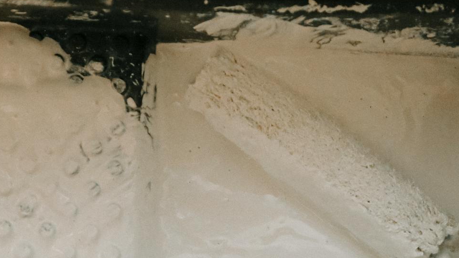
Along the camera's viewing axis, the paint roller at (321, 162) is 43.0 centimeters out.
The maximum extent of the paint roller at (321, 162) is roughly 10.5 centimeters.
